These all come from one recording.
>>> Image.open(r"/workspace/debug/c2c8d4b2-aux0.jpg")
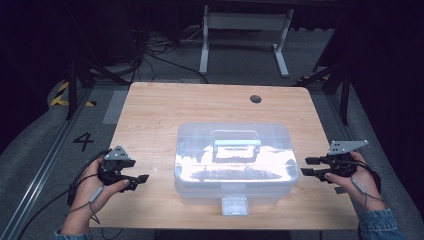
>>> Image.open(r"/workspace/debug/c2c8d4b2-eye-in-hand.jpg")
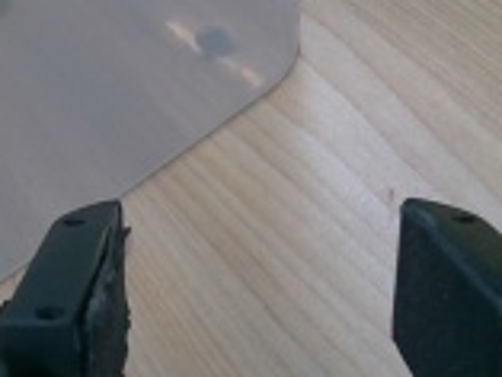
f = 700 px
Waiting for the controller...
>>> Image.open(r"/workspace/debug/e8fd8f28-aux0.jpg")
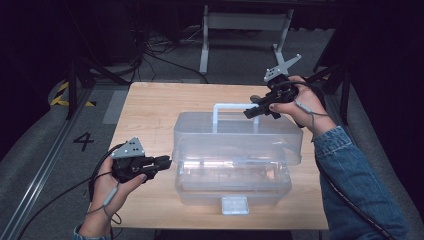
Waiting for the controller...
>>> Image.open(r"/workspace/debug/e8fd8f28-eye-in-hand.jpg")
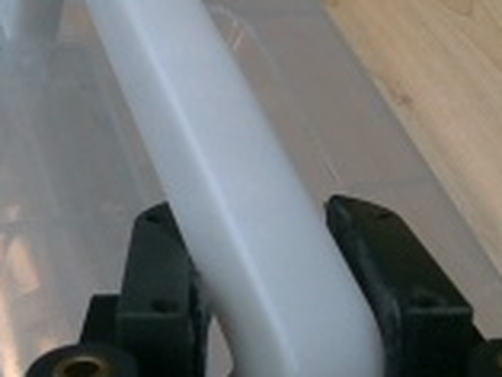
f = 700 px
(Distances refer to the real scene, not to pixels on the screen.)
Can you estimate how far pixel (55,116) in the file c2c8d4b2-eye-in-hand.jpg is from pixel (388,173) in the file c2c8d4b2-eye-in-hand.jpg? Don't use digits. Ninety-four millimetres.
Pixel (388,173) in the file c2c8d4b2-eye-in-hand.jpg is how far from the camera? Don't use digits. One hundred ninety-nine millimetres.
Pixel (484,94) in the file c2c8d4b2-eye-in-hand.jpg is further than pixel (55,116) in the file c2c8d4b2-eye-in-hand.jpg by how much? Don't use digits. Fifty-two millimetres.
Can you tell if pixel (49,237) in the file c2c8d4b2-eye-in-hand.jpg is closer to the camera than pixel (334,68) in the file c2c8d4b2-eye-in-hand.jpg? Yes.
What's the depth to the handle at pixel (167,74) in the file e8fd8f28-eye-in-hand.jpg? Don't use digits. Ninety-six millimetres.
